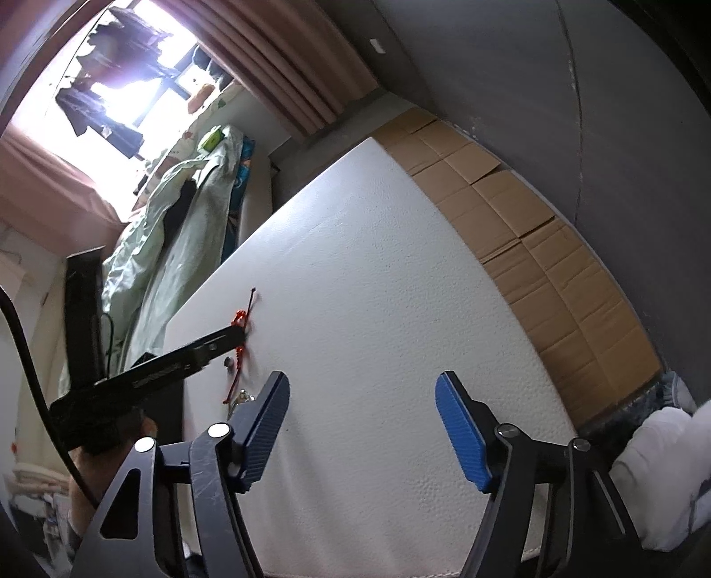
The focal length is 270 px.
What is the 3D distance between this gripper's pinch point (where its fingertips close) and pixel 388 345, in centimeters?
3.2

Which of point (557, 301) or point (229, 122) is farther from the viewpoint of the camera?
point (229, 122)

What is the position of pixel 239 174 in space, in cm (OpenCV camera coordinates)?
(-48.8, -53.9, 94.8)

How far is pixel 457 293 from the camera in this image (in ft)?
0.456

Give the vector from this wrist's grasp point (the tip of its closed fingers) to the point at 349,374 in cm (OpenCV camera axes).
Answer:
(-0.7, 0.4, 3.1)

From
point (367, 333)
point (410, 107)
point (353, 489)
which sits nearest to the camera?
point (353, 489)

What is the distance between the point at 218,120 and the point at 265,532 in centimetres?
178.5

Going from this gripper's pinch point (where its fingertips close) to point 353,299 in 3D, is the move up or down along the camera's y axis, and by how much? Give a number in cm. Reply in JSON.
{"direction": "up", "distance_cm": 4.1}

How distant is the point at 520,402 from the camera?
0.327 feet

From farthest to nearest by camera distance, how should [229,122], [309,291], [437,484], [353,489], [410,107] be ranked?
[229,122]
[410,107]
[309,291]
[353,489]
[437,484]

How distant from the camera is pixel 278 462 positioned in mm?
162

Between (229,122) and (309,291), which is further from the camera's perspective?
(229,122)

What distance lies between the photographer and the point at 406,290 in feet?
0.523

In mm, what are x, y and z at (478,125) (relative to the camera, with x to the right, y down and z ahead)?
(361, -545, 637)

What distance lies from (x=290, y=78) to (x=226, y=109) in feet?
1.414

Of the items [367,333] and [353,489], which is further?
[367,333]

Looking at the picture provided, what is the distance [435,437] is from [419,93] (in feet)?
4.008

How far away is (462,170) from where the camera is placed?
28.63 inches

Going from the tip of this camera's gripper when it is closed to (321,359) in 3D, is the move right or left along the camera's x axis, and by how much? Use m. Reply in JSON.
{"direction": "left", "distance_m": 0.026}

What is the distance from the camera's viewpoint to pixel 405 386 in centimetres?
13.7

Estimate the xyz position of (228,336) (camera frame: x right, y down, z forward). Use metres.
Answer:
(-0.103, 0.024, 0.199)

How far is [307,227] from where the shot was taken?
0.248 metres

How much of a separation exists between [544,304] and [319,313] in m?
0.502

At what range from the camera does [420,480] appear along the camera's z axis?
0.363ft

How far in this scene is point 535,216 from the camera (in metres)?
0.551

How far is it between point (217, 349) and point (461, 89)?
0.848 m

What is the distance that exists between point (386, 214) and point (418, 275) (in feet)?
0.204
